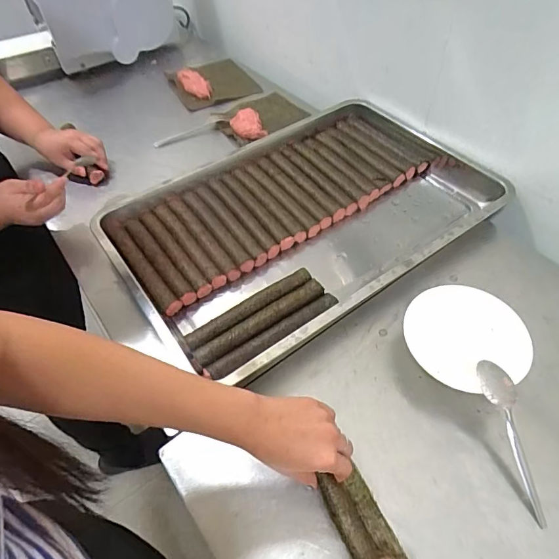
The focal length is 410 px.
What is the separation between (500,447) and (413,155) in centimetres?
51.1

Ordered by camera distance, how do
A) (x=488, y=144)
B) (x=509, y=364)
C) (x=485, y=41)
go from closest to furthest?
(x=509, y=364)
(x=485, y=41)
(x=488, y=144)

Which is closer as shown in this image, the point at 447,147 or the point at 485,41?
the point at 485,41

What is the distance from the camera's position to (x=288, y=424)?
382 mm

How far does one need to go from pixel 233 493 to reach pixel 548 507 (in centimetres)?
32.4

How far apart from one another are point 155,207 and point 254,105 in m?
0.366

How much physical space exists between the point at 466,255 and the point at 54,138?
2.472 feet

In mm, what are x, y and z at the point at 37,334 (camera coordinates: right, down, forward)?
(-185, 42, 317)

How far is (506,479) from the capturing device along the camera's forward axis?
443 mm

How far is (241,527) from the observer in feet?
1.389

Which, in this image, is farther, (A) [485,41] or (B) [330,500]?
(A) [485,41]

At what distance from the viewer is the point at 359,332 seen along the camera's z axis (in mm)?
561

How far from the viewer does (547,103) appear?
569mm

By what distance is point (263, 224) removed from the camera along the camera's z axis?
0.665m

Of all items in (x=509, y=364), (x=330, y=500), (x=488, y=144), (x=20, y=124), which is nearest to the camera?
(x=330, y=500)

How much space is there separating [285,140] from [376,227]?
24.7cm

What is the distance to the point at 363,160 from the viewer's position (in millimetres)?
755

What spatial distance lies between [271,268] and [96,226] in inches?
10.89

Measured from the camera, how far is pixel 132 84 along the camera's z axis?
99.0 centimetres

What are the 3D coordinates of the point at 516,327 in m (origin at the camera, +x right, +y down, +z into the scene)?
(0.290, 0.058, 0.508)

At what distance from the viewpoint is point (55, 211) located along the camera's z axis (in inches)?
25.50

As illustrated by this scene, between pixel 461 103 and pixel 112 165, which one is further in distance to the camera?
pixel 112 165

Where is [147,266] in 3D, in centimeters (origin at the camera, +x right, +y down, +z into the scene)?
(-19.3, -2.0, 61.0)
